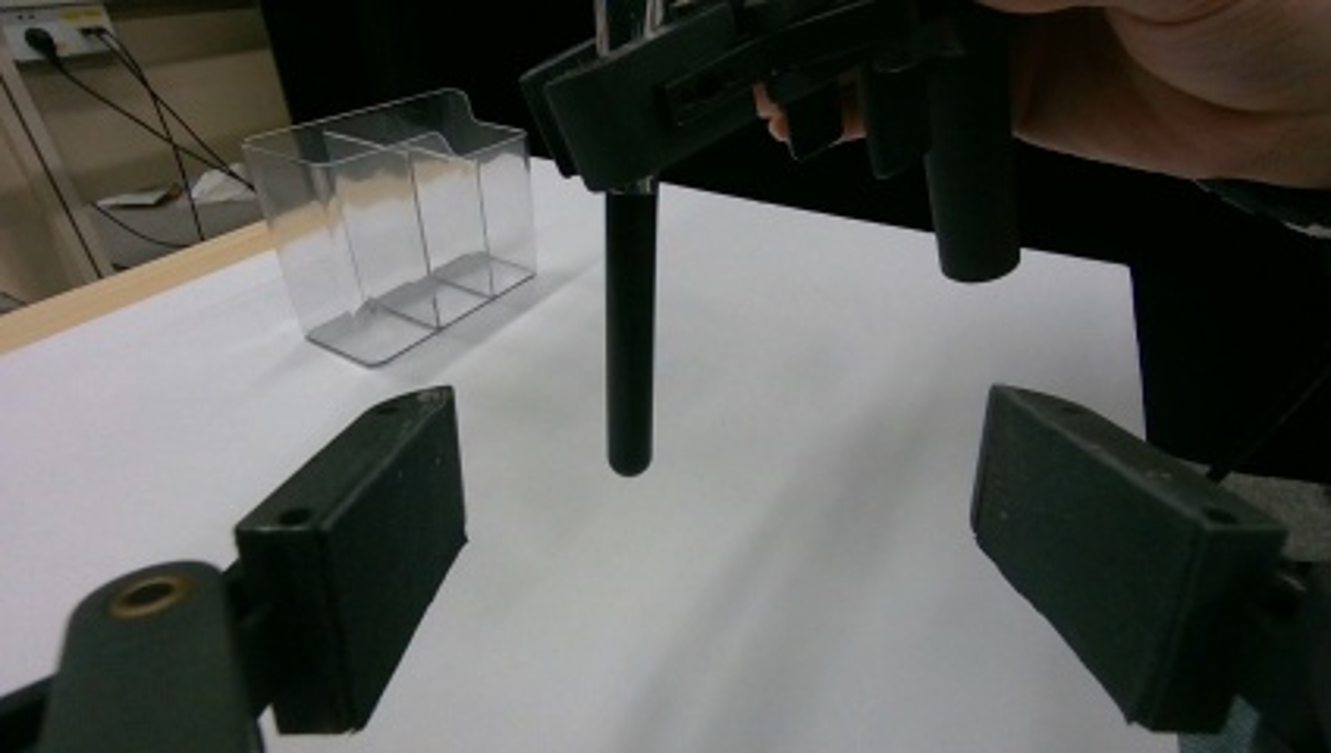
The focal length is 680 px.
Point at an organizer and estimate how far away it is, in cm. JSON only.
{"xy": [390, 180], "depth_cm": 30.6}
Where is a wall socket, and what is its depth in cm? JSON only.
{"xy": [70, 39], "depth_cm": 126.7}
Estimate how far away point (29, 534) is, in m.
0.246
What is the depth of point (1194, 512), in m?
0.067
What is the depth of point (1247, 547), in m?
0.064
